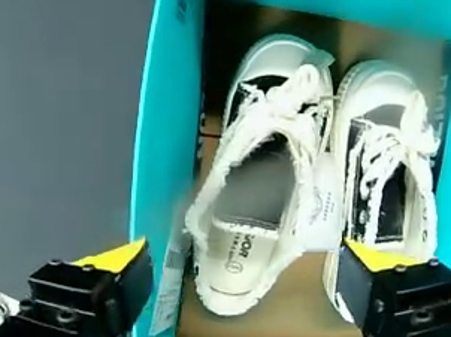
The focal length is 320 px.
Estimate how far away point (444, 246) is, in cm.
25.6
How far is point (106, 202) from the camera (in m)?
0.313
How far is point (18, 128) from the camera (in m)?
0.306
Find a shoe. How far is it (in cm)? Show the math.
Pixel: (254, 200)
Edges: (214, 161), (314, 196)
Apparent span = √((314 - 214)² + (196 - 161)²) = 106 px
Real span ≈ 7.5 cm
Distance = focal length · real span / apparent span = 320 · 7.5 / 106 = 22.6 cm
